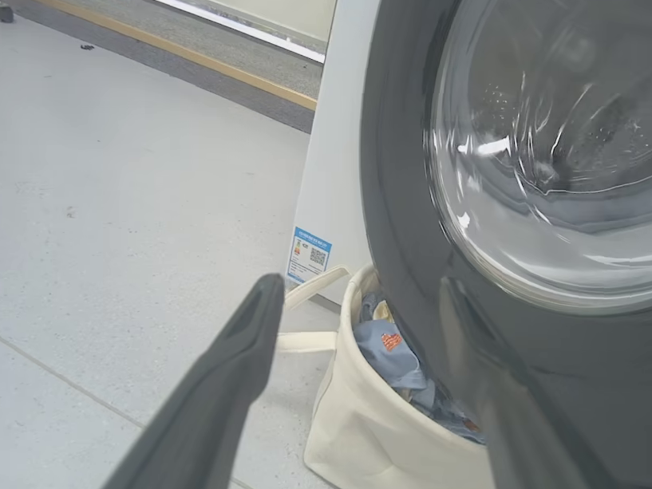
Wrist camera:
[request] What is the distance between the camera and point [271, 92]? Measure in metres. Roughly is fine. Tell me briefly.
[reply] In this image, the depth of point [271, 92] is roughly 1.22 metres.
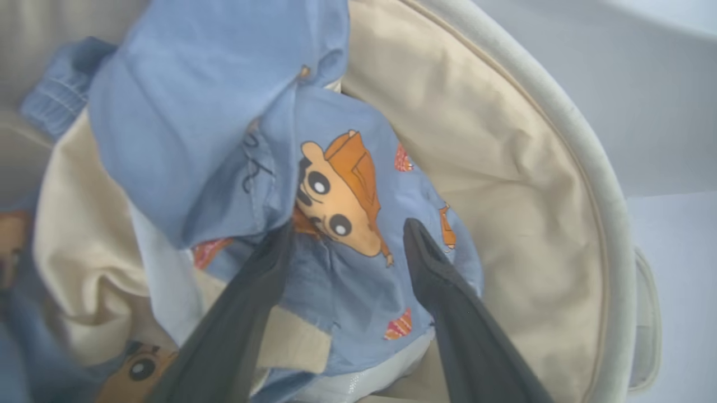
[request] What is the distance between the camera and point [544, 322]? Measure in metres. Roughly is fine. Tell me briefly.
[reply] In this image, the depth of point [544, 322] is roughly 0.16 metres.
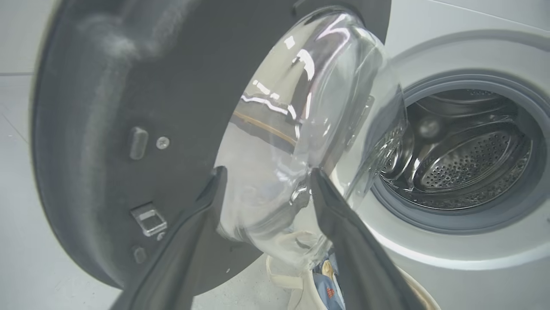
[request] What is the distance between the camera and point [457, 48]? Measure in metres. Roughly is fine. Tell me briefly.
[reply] In this image, the depth of point [457, 48] is roughly 0.34 metres.
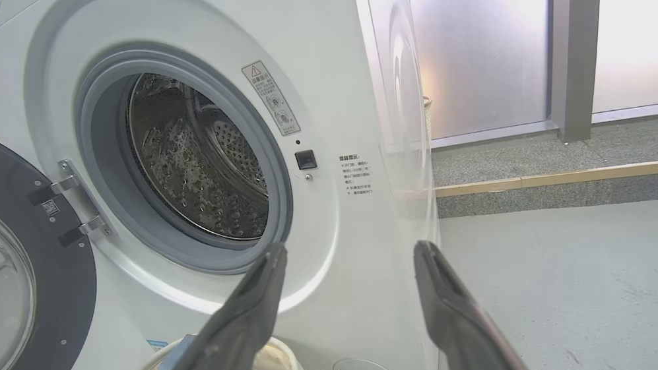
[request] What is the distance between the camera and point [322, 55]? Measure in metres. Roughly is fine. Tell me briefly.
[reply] In this image, the depth of point [322, 55] is roughly 0.30 metres.
